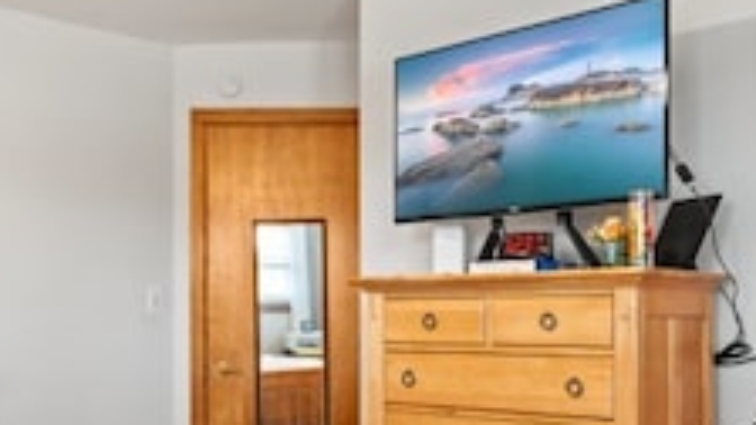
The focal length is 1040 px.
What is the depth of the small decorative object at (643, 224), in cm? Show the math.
Edge pixels: (641, 189), (641, 268)
Actual span ≈ 21.1 cm
Span in pixels = 268 - 189 = 79 px
Depth = focal length * actual span / span in pixels = 1040 * 21.1 / 79 = 277.8 cm
